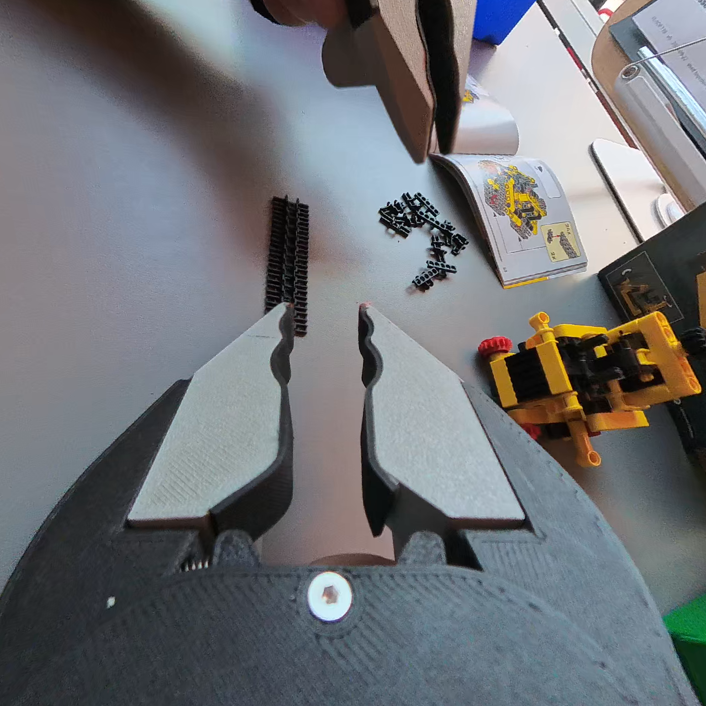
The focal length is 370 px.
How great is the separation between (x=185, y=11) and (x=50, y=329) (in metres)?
0.24

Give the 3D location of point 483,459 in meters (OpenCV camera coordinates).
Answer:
(0.026, 0.021, 0.077)

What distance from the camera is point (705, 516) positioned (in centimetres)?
24.7

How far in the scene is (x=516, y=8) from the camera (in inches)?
14.72

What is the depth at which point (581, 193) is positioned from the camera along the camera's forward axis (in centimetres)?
35.4

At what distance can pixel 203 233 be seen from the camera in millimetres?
178

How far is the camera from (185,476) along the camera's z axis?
6.9 cm

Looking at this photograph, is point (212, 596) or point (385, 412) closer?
point (212, 596)

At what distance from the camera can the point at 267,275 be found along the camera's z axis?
0.18 meters

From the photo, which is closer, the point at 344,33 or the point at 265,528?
the point at 265,528

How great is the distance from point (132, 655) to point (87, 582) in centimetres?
1.6

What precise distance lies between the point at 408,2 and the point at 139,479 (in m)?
0.20

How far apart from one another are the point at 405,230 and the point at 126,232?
0.517 feet

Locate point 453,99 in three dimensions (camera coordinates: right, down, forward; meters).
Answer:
(0.048, -0.123, 0.179)

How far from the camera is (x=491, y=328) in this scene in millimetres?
235

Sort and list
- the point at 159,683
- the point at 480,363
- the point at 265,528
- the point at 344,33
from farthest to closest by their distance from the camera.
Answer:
1. the point at 480,363
2. the point at 344,33
3. the point at 265,528
4. the point at 159,683

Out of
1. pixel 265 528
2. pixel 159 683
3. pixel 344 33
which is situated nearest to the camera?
pixel 159 683

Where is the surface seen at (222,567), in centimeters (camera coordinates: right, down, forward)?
(-2.0, 3.2, 5.5)

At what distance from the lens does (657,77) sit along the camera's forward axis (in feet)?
0.99

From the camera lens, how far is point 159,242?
16.6 cm

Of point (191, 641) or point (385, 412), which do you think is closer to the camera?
point (191, 641)

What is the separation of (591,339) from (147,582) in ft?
0.62

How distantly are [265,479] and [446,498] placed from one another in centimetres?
3.3
